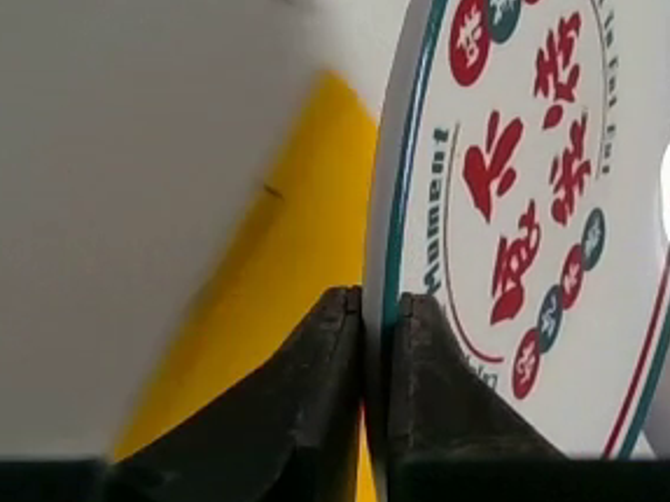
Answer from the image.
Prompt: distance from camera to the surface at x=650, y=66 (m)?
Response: Approximately 0.244 meters.

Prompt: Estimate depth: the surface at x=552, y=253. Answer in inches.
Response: Approximately 9.1 inches.

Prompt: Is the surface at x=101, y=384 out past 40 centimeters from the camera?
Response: No.

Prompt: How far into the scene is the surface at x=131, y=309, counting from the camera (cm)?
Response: Approximately 28.1 centimeters.

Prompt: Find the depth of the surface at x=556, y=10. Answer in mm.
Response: Approximately 196 millimeters.

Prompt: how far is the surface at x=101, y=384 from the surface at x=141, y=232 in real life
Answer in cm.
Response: Approximately 4.6 centimeters.

